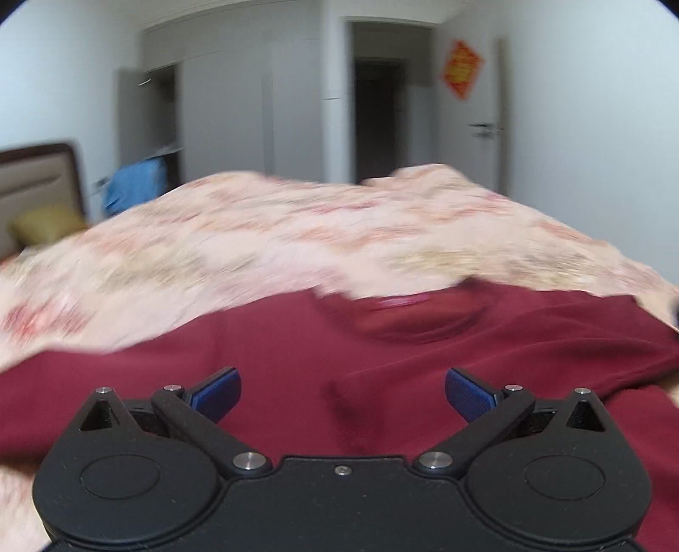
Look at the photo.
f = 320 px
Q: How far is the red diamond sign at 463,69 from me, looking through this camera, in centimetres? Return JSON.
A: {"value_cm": 186}
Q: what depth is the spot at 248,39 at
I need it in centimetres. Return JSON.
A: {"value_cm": 201}
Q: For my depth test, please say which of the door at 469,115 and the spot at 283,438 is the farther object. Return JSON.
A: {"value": "door at 469,115"}
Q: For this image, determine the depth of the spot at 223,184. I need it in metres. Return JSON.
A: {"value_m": 1.28}
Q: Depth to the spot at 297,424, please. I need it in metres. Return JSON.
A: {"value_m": 0.18}
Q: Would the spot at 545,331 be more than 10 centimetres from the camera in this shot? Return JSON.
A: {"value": true}
